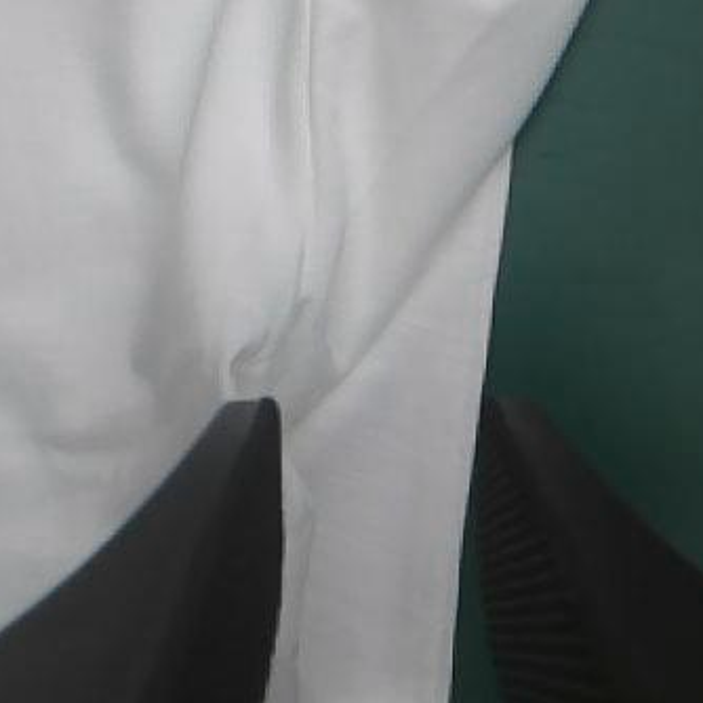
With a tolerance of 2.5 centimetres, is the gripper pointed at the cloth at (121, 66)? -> no
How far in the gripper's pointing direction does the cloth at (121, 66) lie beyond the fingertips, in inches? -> 4.9 inches
